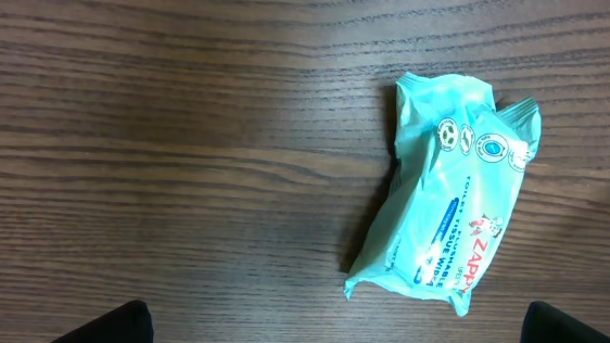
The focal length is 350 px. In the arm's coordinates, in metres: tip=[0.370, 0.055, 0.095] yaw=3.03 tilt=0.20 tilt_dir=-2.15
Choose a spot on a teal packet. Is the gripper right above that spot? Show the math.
Teal packet: at (467, 145)
Spot straight below the gripper: (311, 205)
Error right in the picture ≈ 0.068 m
Error up in the picture ≈ 0.038 m
Picture right, in the arm's axes = (cos(yaw), sin(yaw)) = (cos(3.03), sin(3.03)) = (-0.994, 0.111)
Picture up, in the arm's axes = (-sin(yaw), cos(yaw)) = (-0.111, -0.994)
Move = error right × picture right + error up × picture up = 0.068 × (-0.994, 0.111) + 0.038 × (-0.111, -0.994) = (-0.072, -0.030) m
Target = tip + move = (0.370, 0.055) + (-0.072, -0.030) = (0.298, 0.025) m
Length of the move = √((-0.072)² + (-0.030)²) = 0.078 m
Lined up (within 0.02 m)? 0.078 ≥ 0.02, so no
